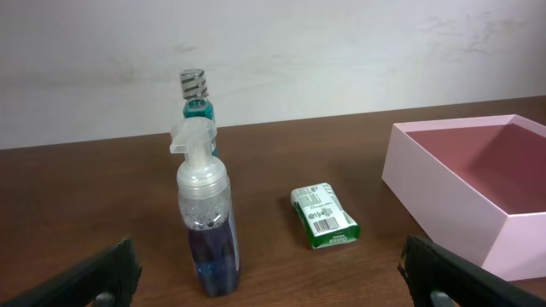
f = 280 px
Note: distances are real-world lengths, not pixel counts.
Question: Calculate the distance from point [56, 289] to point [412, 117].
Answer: about 69.3 cm

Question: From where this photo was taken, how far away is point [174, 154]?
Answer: about 51.5 cm

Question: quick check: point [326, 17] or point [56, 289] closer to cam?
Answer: point [56, 289]

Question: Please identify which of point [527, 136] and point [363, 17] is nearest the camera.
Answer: point [527, 136]

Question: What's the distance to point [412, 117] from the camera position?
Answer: about 63.6 cm

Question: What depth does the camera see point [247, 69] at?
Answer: about 57.2 cm

